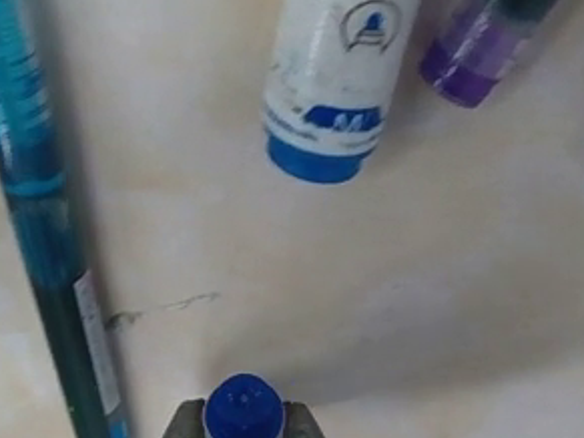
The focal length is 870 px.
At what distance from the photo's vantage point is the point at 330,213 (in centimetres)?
12.9

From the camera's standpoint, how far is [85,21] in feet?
0.380

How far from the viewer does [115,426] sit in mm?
153

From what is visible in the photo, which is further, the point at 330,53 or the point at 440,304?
the point at 440,304

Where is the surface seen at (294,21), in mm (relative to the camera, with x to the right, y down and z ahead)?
(0, -22, 101)

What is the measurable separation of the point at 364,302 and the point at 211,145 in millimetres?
36

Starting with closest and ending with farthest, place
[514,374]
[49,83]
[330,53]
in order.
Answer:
[330,53] → [49,83] → [514,374]

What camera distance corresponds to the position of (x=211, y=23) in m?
0.114

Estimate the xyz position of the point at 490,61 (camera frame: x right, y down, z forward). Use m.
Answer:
(0.023, -0.018, 0.105)

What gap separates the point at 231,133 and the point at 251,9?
0.018m

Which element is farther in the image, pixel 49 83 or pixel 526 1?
pixel 49 83

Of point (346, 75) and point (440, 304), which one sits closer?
point (346, 75)

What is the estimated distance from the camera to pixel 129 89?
0.121m

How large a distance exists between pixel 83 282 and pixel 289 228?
0.109ft

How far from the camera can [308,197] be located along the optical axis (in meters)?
0.128

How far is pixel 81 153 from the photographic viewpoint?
128 millimetres

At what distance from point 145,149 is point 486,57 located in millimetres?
50

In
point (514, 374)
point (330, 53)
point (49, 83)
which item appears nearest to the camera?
point (330, 53)

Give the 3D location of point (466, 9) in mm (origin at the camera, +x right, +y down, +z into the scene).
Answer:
(20, -24, 103)

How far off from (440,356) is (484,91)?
0.052 m

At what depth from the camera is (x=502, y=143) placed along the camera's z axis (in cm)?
12.0

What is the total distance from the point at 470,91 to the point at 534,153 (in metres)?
0.018

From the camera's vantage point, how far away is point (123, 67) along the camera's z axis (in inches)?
4.69
